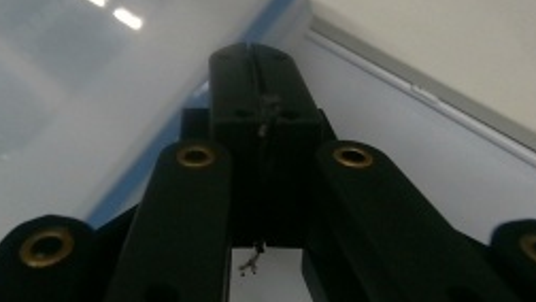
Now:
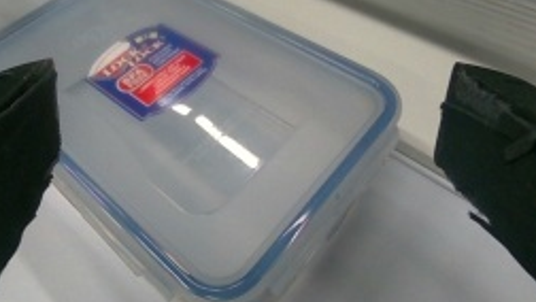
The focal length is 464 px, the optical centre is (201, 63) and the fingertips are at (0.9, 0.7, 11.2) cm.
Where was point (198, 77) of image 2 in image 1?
out of view
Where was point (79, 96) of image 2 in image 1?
out of view
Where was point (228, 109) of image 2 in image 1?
out of view
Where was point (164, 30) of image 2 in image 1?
out of view
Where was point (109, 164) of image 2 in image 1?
out of view
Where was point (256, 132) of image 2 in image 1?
[95, 18]
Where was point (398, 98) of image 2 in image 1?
out of view
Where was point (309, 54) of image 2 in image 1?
out of view
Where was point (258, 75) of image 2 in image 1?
out of view
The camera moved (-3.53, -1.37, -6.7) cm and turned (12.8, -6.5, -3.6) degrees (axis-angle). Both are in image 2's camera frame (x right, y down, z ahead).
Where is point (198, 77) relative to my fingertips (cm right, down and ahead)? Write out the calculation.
Match in image 1: out of view, so can't triangulate
Depth by eye ~ 20.9 cm
Right of the camera = (x - centre x) * depth / focal length = (198 - 201) * 20.9 / 464 = -0.1 cm
Down from the camera = (y - centre y) * depth / focal length = (77 - 63) * 20.9 / 464 = 0.6 cm
From the fingertips = (right, down, depth) - fingertips = (-0.1, 0.6, 20.9) - (0.9, 0.7, 11.2) = (-1.0, -0.1, 9.7) cm
Between the fingers? no
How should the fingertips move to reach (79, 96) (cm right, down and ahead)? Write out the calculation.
Match in image 1: out of view, so can't triangulate
Depth by eye ~ 21.0 cm
Right of the camera = (x - centre x) * depth / focal length = (79 - 201) * 21.0 / 464 = -5.5 cm
Down from the camera = (y - centre y) * depth / focal length = (96 - 63) * 21.0 / 464 = 1.5 cm
From the fingertips = (right, down, depth) - fingertips = (-5.5, 1.5, 21.0) - (0.9, 0.7, 11.2) = (-6.4, 0.8, 9.8) cm
Between the fingers? no
